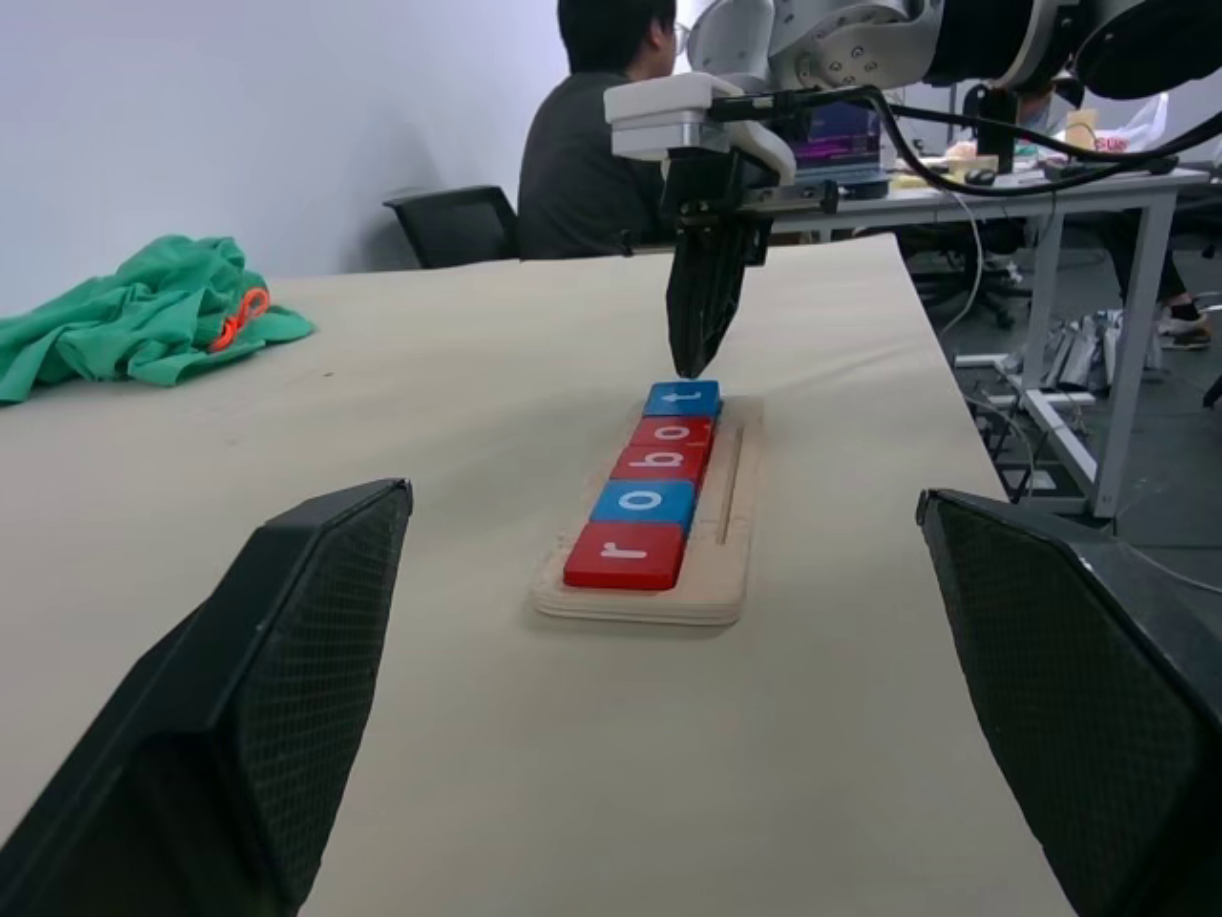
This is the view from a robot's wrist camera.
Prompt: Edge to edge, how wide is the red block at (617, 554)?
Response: around 32 millimetres

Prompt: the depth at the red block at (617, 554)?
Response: around 218 millimetres

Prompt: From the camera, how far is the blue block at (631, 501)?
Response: around 249 millimetres

